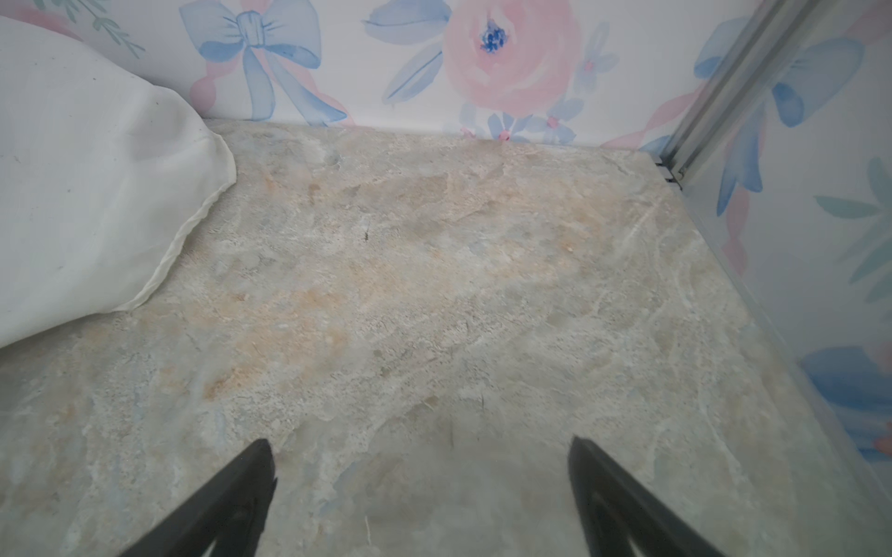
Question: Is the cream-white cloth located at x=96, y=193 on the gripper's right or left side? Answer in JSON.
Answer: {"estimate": "left"}

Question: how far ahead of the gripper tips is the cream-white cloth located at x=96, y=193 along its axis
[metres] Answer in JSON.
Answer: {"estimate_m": 0.163}

